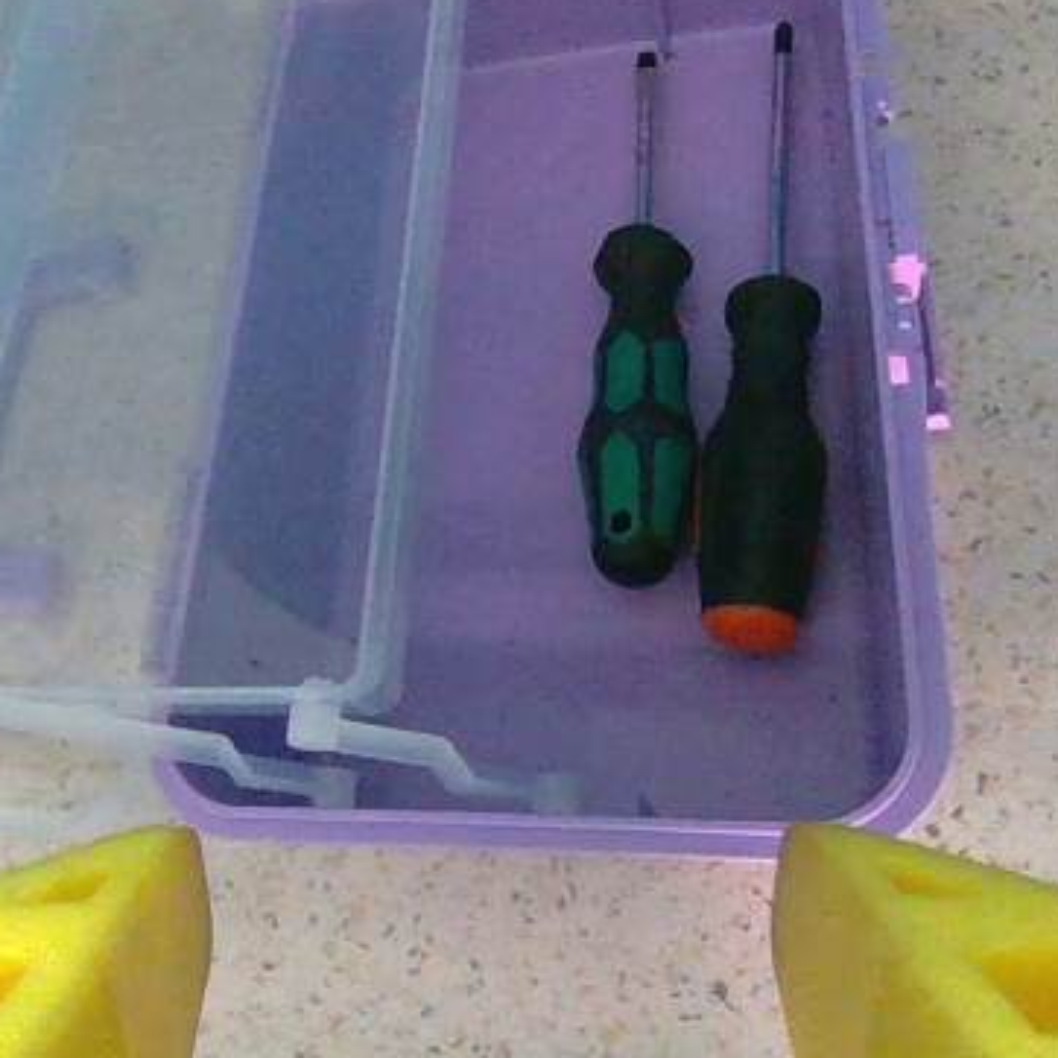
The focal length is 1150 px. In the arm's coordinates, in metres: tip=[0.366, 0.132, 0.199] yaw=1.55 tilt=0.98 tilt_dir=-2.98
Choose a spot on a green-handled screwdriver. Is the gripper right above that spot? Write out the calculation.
Green-handled screwdriver: pixel (638, 410)
Going straight down, the gripper lands at: (704, 1008)
Offset right in the picture ≈ 0.000 m
Offset up in the picture ≈ 0.132 m
Picture right, in the arm's axes = (cos(yaw), sin(yaw)) = (cos(1.55), sin(1.55)) = (0.021, 1.000)
Picture up, in the arm's axes = (-sin(yaw), cos(yaw)) = (-1.000, 0.021)
Move = offset right × picture right + offset up × picture up = 0.000 × (0.021, 1.000) + 0.132 × (-1.000, 0.021) = (-0.132, 0.003) m
Target = tip + move = (0.366, 0.132) + (-0.132, 0.003) = (0.234, 0.135) m
Distance to move = √((-0.132)² + 0.003²) = 0.132 m
Lined up (within 0.02 m)? 0.132 ≥ 0.02, so no
